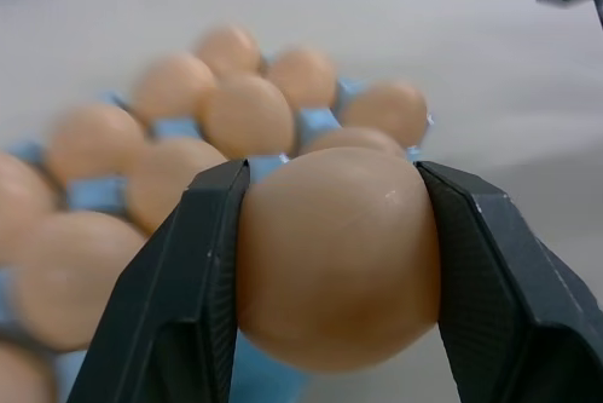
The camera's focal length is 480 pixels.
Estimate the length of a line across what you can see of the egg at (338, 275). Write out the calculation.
Physical size ≈ 4.1 cm
Opposite edges: (338, 147), (338, 372)
Size in the image = 372 - 147 = 225 px
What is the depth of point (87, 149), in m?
0.175
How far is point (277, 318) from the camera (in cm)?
8.0
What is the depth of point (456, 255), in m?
0.079
